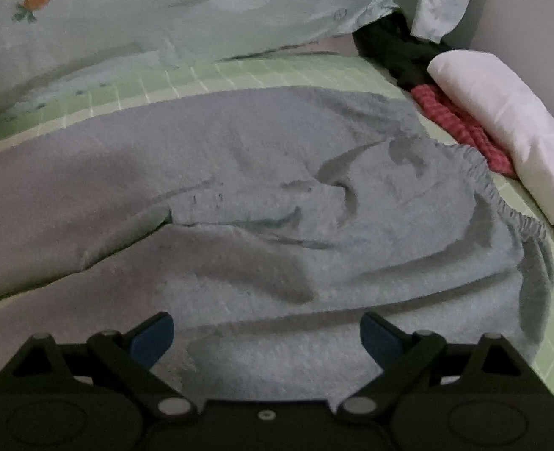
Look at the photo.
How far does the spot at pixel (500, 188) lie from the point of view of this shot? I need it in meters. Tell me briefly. Close to 0.336 m.
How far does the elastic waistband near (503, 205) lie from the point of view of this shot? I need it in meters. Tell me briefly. Close to 0.255 m.
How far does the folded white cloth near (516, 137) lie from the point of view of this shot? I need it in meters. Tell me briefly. Close to 0.326 m.
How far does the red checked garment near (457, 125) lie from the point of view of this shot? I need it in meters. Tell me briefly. Close to 0.390 m.
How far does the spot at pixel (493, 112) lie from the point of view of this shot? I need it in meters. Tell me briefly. Close to 0.351 m.
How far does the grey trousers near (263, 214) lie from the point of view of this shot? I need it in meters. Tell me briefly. Close to 0.236 m.
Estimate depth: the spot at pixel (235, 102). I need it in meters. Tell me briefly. Estimated at 0.354 m.
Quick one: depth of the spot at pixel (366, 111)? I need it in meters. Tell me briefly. I'd say 0.369 m.
